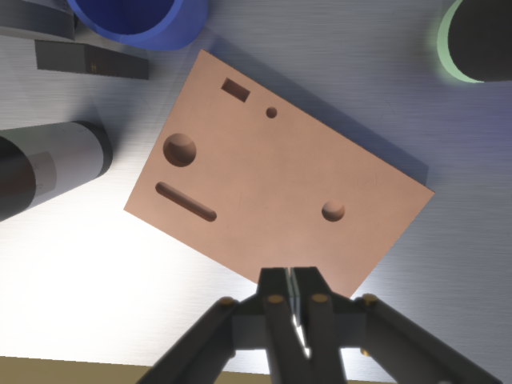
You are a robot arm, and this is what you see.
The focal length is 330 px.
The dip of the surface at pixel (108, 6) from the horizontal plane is 86 degrees.
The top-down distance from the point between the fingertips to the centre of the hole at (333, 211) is 1.5 inches.
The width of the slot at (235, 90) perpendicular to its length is 0.3 inches.
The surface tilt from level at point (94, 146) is 90 degrees.
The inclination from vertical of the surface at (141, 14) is 90 degrees.
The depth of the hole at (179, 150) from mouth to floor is 0.6 inches.
